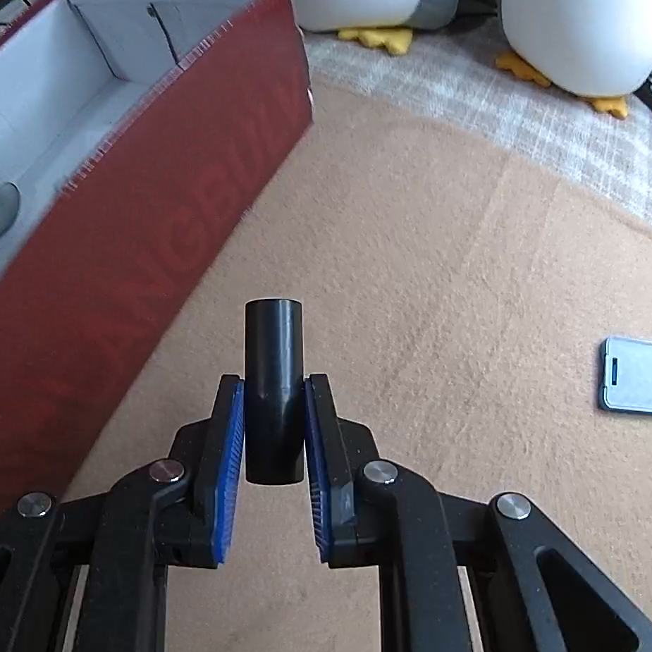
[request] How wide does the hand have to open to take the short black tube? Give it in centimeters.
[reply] 1.5cm.
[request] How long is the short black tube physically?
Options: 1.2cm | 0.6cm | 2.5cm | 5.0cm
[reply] 5.0cm
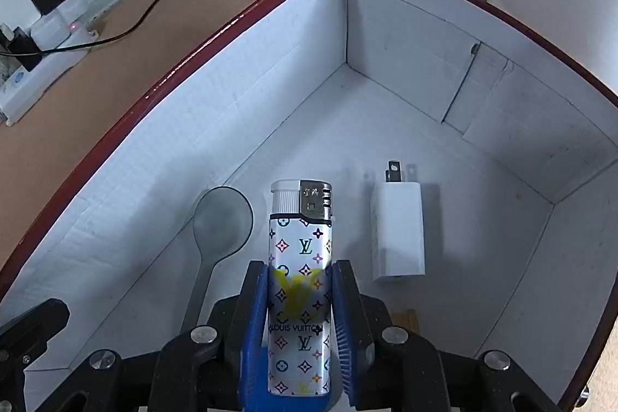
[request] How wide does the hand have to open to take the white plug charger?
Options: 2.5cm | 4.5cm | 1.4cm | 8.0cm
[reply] 2.5cm
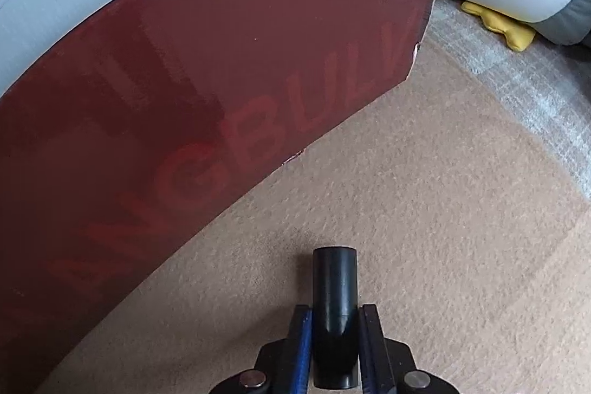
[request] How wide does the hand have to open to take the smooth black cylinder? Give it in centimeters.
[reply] 1.5cm.
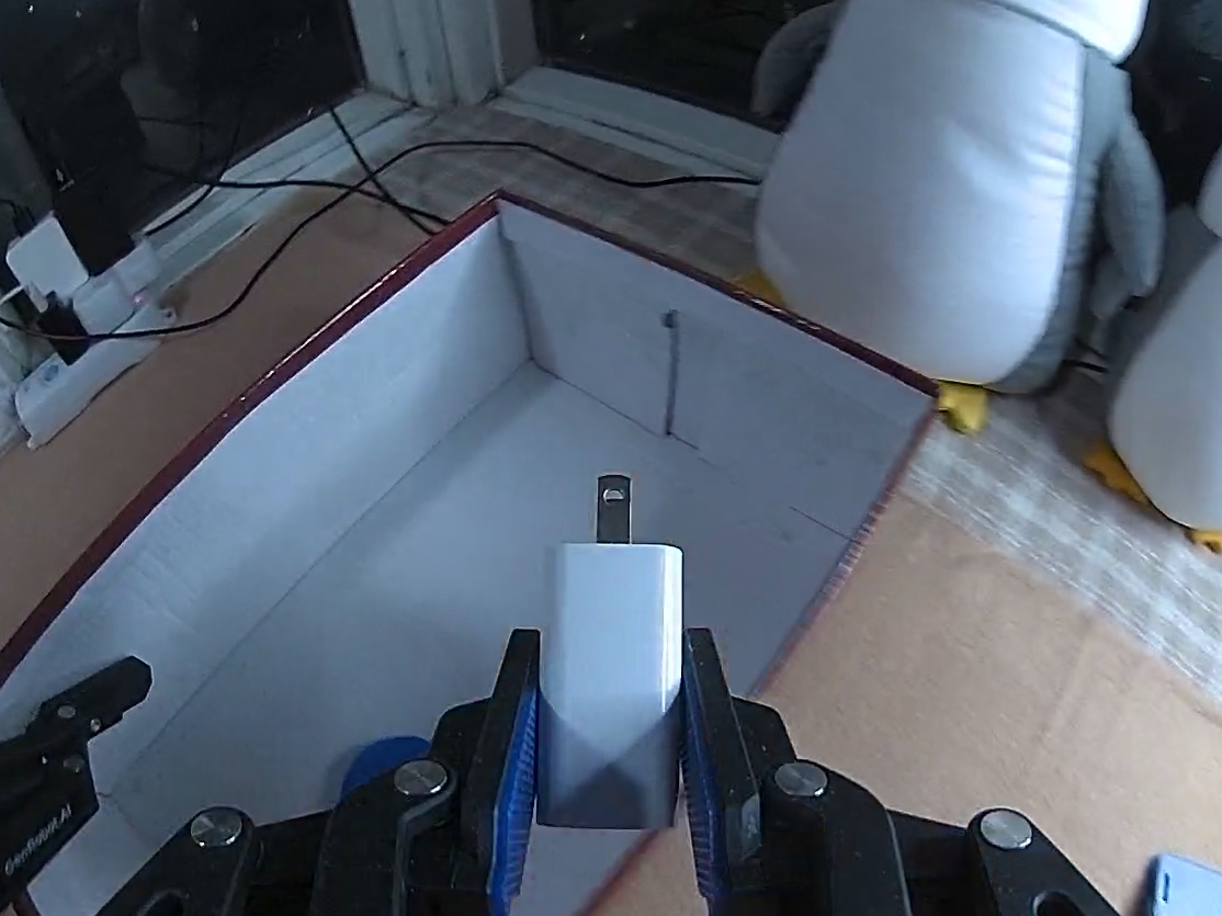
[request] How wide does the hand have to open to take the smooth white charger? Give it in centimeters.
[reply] 2.1cm.
